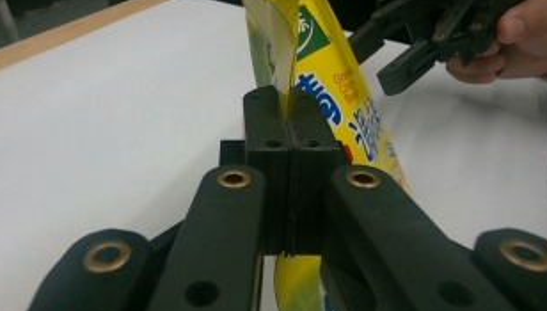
What's the camera depth reading for the spot at (501,244)? No need to be exact.

63 millimeters

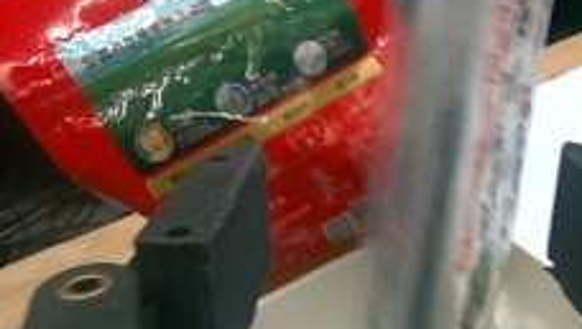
What's the camera depth reading for the spot at (88,195)? No need to be exact.

1863 millimeters

